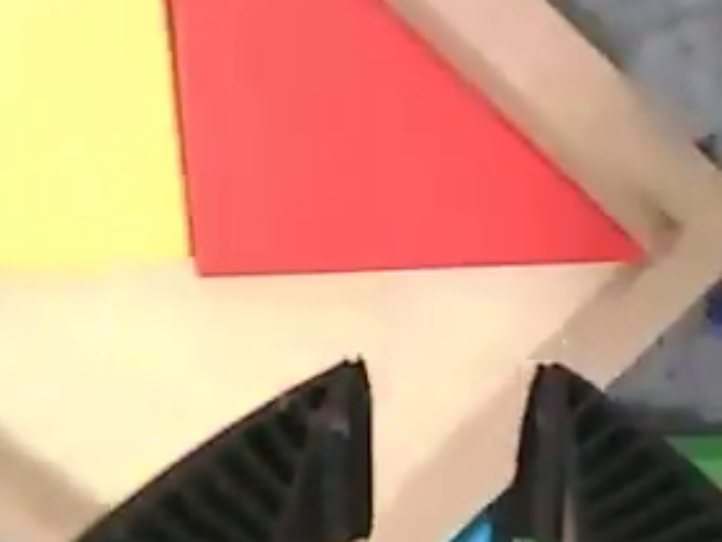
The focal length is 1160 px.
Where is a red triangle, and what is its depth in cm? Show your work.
Position in the image: (340, 150)
Edge pixels: (194, 239), (401, 21)
Span in pixels = sqrt((401 - 194)^2 + (239 - 21)^2) = 301 px
Real span ≈ 4.5 cm
Distance = focal length * real span / span in pixels = 1160 * 4.5 / 301 = 17.3 cm
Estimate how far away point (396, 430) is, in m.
0.198
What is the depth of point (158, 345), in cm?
19.2
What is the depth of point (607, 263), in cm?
18.4
